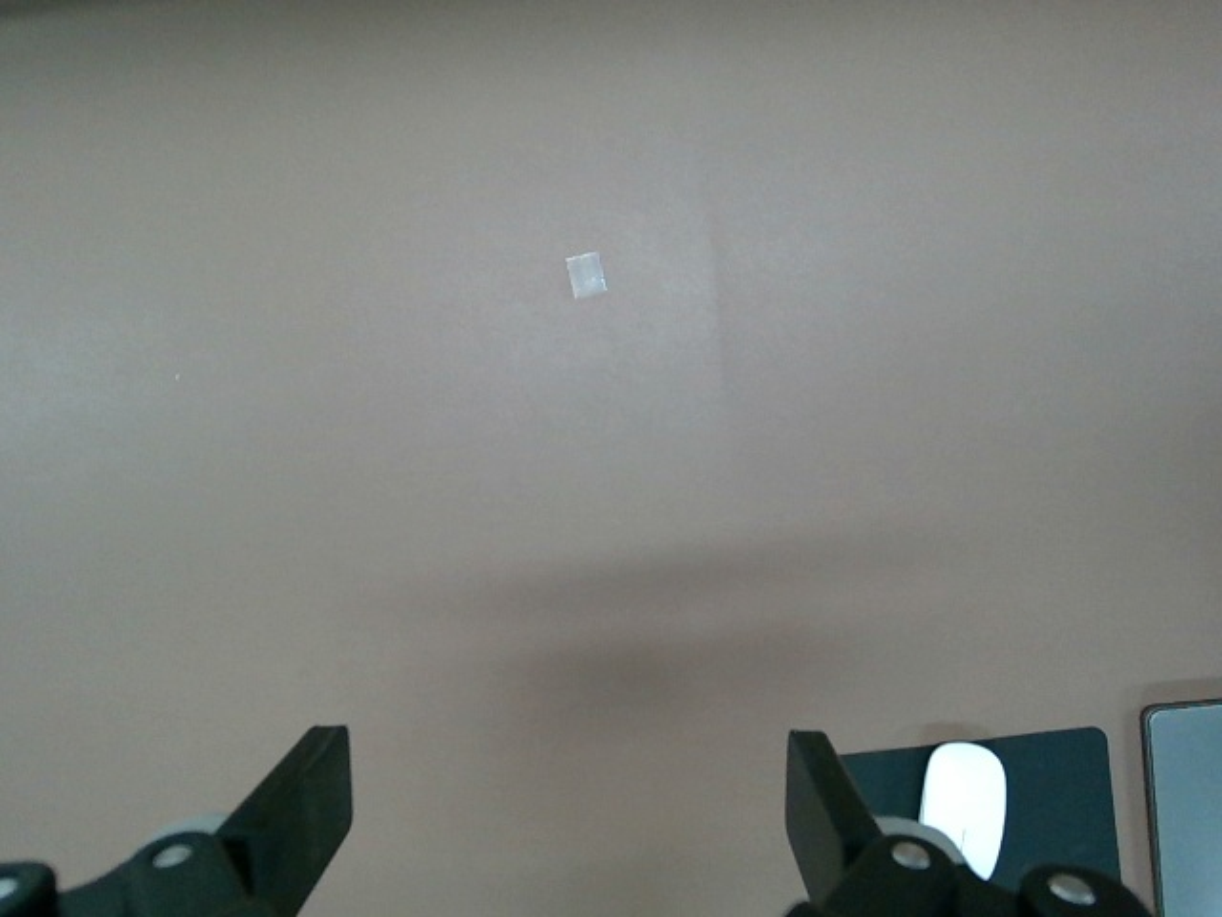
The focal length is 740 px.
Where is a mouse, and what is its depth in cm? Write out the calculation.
Location: (965, 774)
Edge pixels: (921, 802), (1005, 816)
Size in pixels = √((1005 − 921)² + (816 − 802)²) = 85 px
Real size ≈ 6.0 cm
Depth = focal length × real size / size in pixels = 740 × 6.0 / 85 = 52.2 cm
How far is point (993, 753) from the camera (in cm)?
54.1
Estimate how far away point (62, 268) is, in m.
0.56
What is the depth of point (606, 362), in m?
0.54
